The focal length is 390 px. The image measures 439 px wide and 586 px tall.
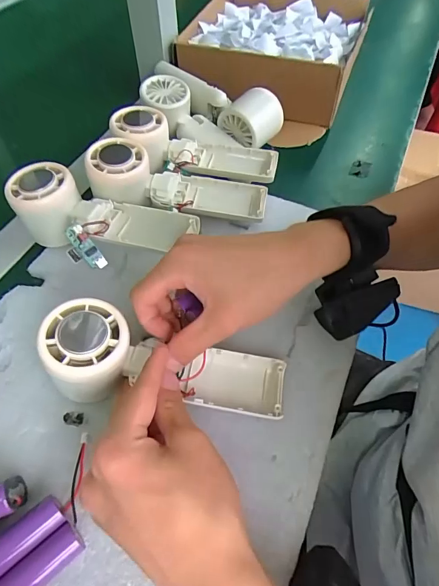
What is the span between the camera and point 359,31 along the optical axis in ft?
1.616

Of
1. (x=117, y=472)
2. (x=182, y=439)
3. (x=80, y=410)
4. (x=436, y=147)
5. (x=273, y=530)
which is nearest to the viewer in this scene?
(x=117, y=472)

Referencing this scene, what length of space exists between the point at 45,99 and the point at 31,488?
0.521 m

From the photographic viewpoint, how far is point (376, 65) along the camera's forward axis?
1.034 metres

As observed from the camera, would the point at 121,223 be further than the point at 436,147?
No

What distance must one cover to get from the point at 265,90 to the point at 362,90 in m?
0.856

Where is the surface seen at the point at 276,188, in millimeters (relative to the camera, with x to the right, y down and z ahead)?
(56, -103, 388)

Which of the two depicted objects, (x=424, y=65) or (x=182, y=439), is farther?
(x=424, y=65)

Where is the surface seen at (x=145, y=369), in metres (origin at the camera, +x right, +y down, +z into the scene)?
(-0.044, 0.046, 0.236)

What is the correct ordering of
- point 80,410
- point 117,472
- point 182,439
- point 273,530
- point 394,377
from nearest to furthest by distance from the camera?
point 117,472 < point 182,439 < point 273,530 < point 80,410 < point 394,377

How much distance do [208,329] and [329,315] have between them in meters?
0.088

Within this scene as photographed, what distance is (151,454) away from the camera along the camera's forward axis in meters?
0.195

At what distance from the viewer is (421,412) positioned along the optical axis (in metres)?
0.306

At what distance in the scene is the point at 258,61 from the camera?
43.8cm

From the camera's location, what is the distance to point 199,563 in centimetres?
17.3

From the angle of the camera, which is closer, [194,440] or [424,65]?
[194,440]

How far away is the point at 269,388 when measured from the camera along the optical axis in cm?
28.0

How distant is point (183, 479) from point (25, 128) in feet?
2.135

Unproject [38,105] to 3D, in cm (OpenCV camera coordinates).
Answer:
(-26.6, -27.5, 57.6)

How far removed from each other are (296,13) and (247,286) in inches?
19.21

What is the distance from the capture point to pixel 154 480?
18.8cm

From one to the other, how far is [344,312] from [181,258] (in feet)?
0.394

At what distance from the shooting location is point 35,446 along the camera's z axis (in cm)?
26.1
